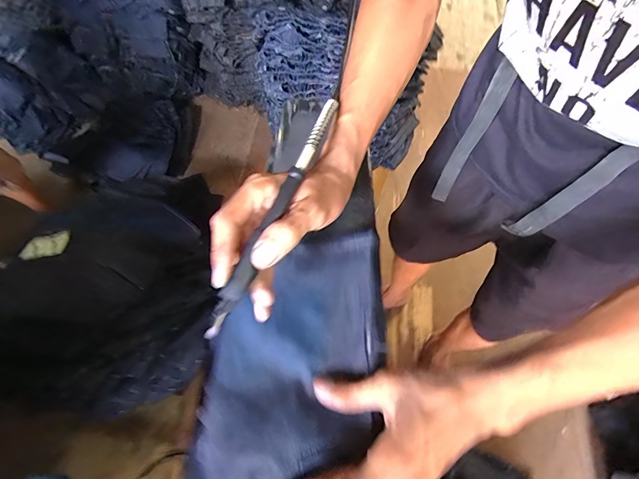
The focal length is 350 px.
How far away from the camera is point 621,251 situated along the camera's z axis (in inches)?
16.67

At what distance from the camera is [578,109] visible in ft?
0.959

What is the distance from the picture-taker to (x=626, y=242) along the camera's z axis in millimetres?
415

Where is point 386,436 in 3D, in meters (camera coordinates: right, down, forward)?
(0.050, 0.148, 0.260)

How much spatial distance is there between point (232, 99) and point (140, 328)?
128.9 cm

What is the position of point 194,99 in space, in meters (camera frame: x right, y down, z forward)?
(-0.644, -0.724, 1.786)

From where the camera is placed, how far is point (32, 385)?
2.423 feet

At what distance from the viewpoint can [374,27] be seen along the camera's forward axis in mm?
345

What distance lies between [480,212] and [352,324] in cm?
33.6

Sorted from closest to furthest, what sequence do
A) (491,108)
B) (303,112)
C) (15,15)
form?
1. (491,108)
2. (303,112)
3. (15,15)

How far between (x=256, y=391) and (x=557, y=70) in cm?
36.8

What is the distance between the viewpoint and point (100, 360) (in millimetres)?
813

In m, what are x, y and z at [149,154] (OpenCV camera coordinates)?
(-0.717, -0.359, 1.459)

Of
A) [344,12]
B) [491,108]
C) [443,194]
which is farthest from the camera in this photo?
[344,12]

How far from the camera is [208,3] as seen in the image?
1.298 m

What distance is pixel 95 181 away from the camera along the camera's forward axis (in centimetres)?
154.6

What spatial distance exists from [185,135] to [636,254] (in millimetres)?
1627

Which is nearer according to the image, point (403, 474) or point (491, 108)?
point (403, 474)

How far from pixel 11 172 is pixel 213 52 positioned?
86.8 cm

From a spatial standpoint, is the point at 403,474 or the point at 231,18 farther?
the point at 231,18

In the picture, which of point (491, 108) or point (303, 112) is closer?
point (491, 108)

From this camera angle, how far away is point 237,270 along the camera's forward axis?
0.861 feet

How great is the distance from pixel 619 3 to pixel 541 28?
64 mm
